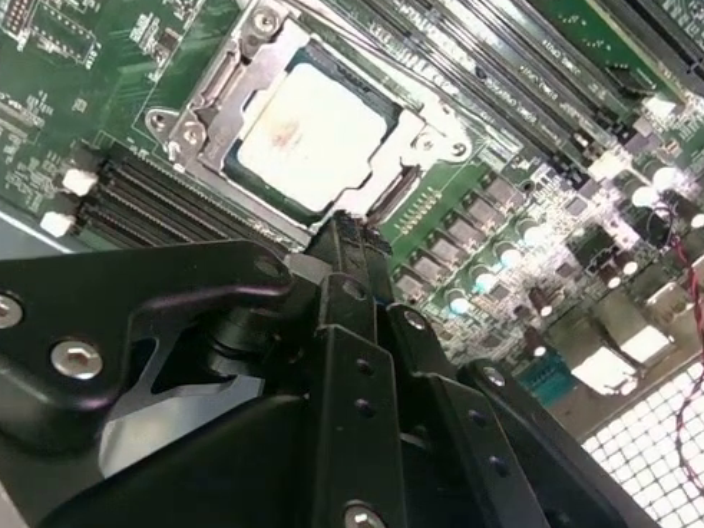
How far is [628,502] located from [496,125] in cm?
14.4

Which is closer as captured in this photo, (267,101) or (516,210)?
(267,101)

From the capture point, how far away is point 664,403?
0.225 m

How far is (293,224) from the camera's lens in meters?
0.219

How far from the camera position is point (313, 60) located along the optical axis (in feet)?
0.619

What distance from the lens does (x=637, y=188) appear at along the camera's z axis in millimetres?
217

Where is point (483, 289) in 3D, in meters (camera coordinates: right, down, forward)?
(0.053, 0.010, 0.236)

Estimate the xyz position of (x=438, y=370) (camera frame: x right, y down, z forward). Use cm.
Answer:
(1.6, 2.0, 10.8)

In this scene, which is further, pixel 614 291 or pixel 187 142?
pixel 614 291

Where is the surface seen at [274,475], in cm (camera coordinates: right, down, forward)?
(-1.0, 2.7, 7.1)

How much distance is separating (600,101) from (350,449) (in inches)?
6.89

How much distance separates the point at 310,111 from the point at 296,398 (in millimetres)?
129

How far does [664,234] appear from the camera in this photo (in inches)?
8.63

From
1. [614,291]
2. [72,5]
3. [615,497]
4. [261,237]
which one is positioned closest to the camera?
[615,497]

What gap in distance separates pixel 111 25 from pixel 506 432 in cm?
17.1

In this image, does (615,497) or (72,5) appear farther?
(72,5)

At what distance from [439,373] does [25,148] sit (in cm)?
17.8

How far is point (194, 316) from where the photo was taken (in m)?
0.094

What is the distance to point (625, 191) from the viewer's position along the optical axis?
8.73 inches

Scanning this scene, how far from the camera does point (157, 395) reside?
0.314 feet

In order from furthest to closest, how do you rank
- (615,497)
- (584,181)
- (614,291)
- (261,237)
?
(614,291), (261,237), (584,181), (615,497)

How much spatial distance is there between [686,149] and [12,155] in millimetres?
250

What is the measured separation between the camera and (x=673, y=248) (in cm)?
21.8
